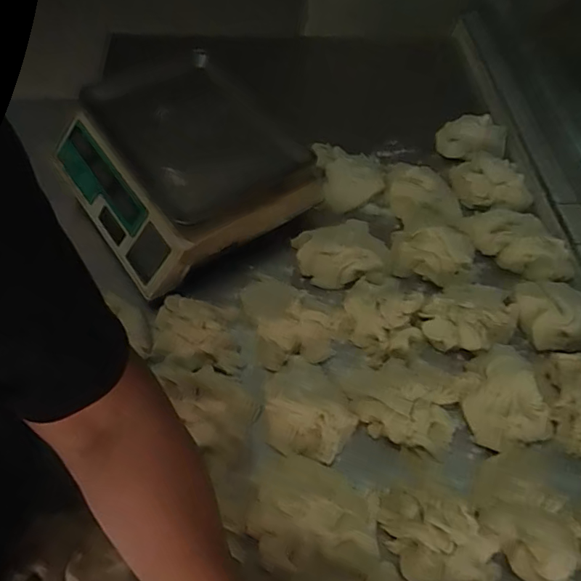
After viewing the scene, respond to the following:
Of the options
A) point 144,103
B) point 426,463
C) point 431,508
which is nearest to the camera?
point 431,508

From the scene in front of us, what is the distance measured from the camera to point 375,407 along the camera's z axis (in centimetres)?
59.2

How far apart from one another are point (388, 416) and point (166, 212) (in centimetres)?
40.9

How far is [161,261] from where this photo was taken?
0.674 meters

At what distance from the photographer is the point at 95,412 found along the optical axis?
0.321m

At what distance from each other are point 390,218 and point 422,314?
0.725 ft

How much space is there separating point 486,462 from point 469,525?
10.7 cm

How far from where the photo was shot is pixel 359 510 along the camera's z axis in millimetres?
539

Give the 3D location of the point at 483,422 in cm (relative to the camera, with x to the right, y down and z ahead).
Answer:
(24.7, 16.9, 59.7)

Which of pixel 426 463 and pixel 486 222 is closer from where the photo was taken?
pixel 426 463

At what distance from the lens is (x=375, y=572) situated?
1.660ft

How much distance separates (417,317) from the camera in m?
0.673

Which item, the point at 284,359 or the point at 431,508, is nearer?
the point at 431,508

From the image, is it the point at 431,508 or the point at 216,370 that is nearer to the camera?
the point at 431,508

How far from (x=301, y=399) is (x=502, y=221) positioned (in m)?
0.445

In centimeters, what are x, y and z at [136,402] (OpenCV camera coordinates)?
(-10.7, 7.8, 32.5)

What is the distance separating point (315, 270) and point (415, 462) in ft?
1.011

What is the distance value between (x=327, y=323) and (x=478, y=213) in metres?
0.348

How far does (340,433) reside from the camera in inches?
22.80

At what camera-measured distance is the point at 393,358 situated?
25.68 inches

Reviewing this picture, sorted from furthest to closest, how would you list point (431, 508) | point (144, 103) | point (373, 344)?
1. point (144, 103)
2. point (373, 344)
3. point (431, 508)

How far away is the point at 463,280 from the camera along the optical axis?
2.360 ft

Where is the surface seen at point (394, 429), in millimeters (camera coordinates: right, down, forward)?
(130, 174, 583)
